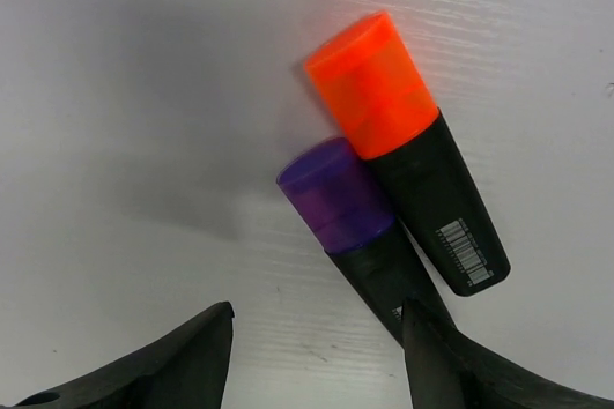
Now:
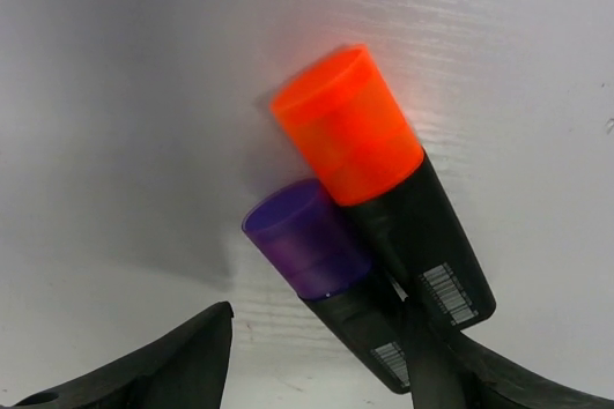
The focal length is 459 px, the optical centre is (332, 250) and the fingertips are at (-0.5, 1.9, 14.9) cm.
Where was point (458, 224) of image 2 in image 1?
[471, 181]
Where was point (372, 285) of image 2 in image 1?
[394, 241]
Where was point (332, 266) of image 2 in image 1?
[356, 219]
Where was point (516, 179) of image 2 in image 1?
[525, 142]
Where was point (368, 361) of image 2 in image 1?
[389, 322]
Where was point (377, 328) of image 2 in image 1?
[399, 286]
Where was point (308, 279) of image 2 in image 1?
[333, 231]
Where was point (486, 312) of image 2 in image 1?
[501, 273]
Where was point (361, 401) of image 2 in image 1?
[383, 374]
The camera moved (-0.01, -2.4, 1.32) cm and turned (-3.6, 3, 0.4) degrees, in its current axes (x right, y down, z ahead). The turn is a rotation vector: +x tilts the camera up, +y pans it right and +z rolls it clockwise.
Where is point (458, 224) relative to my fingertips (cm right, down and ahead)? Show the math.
Same point in image 1: (471, 181)
Lens distortion: small
Without the rotation = (471, 181) rotated by (3.6, -3, -0.4) degrees = (446, 152)
Parallax in y = 152 - 224 = -72 px
Pixels from centre = 152 - 250 = -98 px
Depth = (focal length * move down - pixels from centre * move ahead) / parallax = (459 * (-2.4) - (-98) * 1.32) / (-72) = (-1101.6 - (-129.36)) / (-72) = -972.24 / (-72) = 13.5 cm
Right of the camera = (x - centre x) * depth / focal length = (458 - 332) * 13.5 / 459 = 3.7 cm
Down from the camera = (y - centre y) * depth / focal length = (224 - 250) * 13.5 / 459 = -0.8 cm
Offset = (right, down, depth) - fingertips = (3.7, -0.8, 13.5) - (-0.5, 1.9, 14.9) = (4.2, -2.7, -1.4) cm
Is that point where the fingertips would close? no
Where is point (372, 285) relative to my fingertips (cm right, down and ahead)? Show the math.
Same point in image 1: (394, 241)
Lens distortion: small
Without the rotation = (394, 241) rotated by (3.6, -3, -0.4) degrees = (370, 212)
Parallax in y = 212 - 285 = -73 px
Pixels from centre = 212 - 250 = -38 px
Depth = (focal length * move down - pixels from centre * move ahead) / parallax = (459 * (-2.4) - (-38) * 1.32) / (-73) = (-1101.6 - (-50.16)) / (-73) = -1051.44 / (-73) = 14.4 cm
Right of the camera = (x - centre x) * depth / focal length = (372 - 332) * 14.4 / 459 = 1.3 cm
Down from the camera = (y - centre y) * depth / focal length = (285 - 250) * 14.4 / 459 = 1.1 cm
Offset = (right, down, depth) - fingertips = (1.3, 1.1, 14.4) - (-0.5, 1.9, 14.9) = (1.8, -0.8, -0.5) cm
Is that point where the fingertips would close? yes
